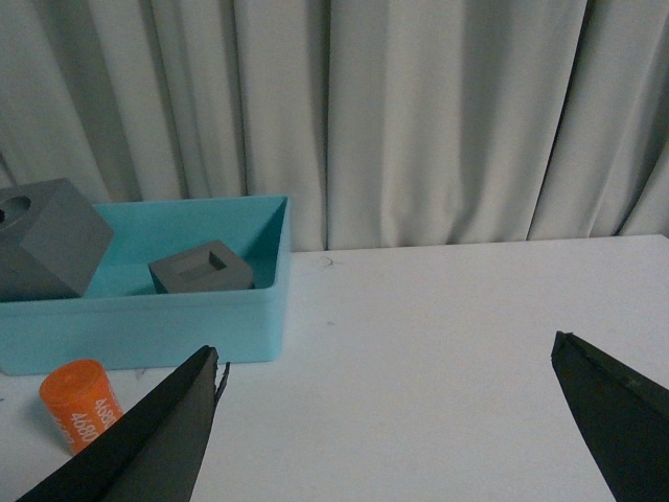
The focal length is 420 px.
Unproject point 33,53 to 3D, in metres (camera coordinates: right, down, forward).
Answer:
(-0.347, -0.233, 0.476)

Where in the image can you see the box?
(157,325)

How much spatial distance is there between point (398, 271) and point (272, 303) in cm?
24.7

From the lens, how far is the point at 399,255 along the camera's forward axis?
64.1cm

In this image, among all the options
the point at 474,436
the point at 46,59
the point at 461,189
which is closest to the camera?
the point at 474,436

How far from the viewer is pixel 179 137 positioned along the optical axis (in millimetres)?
548

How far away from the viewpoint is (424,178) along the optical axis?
1.969ft

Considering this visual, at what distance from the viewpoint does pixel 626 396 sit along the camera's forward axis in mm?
77

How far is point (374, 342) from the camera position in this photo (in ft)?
1.577

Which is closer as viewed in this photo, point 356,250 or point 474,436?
point 474,436

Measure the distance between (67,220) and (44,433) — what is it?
0.708 ft

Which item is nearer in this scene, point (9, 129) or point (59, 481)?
point (59, 481)

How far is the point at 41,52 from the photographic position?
0.477 m

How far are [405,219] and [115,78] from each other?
0.428m

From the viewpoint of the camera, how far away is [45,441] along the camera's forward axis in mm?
378

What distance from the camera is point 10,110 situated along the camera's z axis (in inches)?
19.98

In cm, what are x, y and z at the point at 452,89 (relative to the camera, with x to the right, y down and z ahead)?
(15.0, -21.4, 53.3)

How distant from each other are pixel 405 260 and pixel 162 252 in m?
0.364
